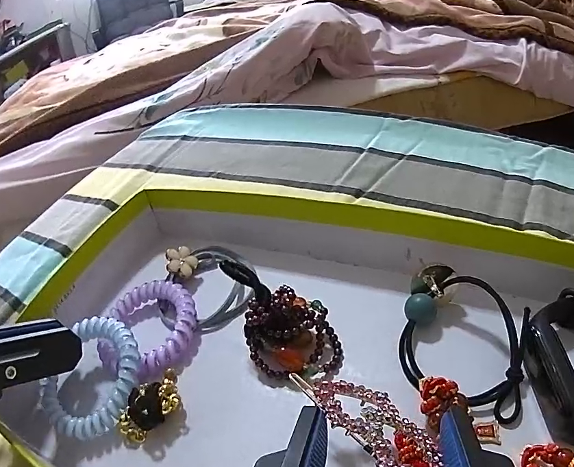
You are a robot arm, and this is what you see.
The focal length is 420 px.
Looking at the spot at (346, 27) and the spot at (216, 151), the camera sits closer to the spot at (216, 151).
The estimated distance from the spot at (216, 151) to the spot at (243, 367) is 8.5 inches.
As the crow flies, the spot at (51, 220) to the spot at (241, 446) is 10.6 inches.
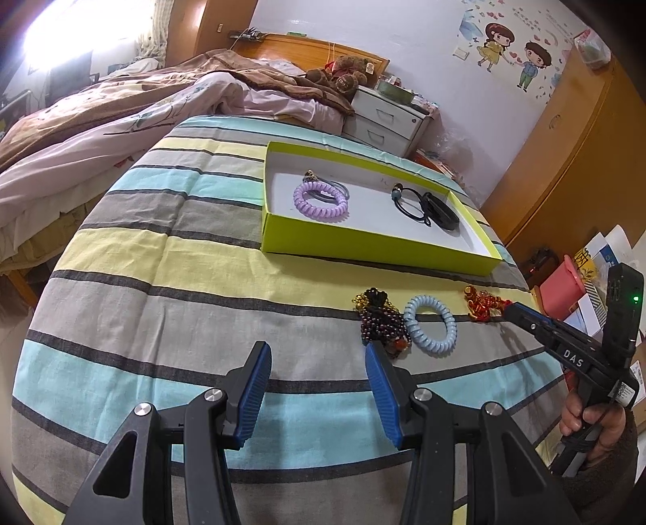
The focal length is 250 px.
Looking at the spot at (277, 310) and the spot at (317, 84), the camera sits closer to the spot at (277, 310).
The estimated distance from the spot at (382, 317) to the spot at (516, 276) is 12.5 inches.
As the crow flies, the spot at (313, 323) to the spot at (317, 84) is 57.2 inches.
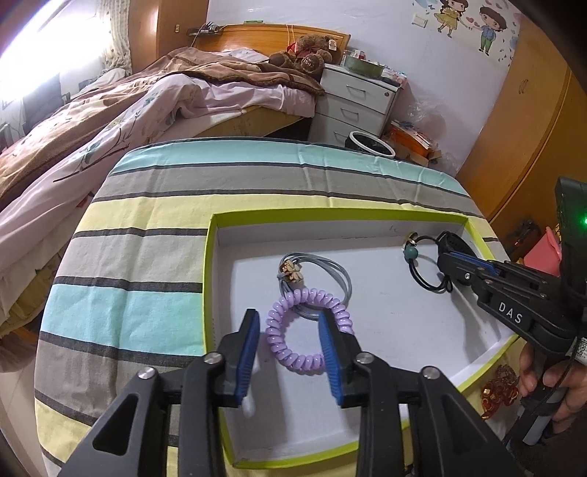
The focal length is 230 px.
Looking at the spot at (358, 160) and the spot at (347, 133), the camera sits closer to the spot at (358, 160).
The estimated distance from the spot at (358, 160) to the spot at (320, 136) is 41.7 inches.
As the crow flies, the spot at (216, 185) to the spot at (166, 108) is 17.7 inches.
